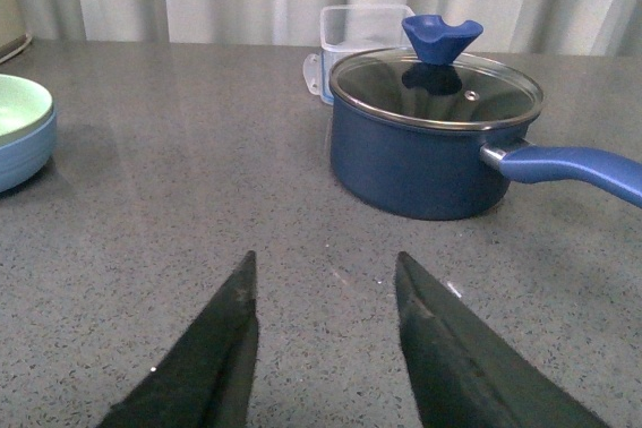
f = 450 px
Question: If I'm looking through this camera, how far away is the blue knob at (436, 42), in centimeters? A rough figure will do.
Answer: 34 cm

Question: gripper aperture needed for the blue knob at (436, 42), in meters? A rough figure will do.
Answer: 0.05 m

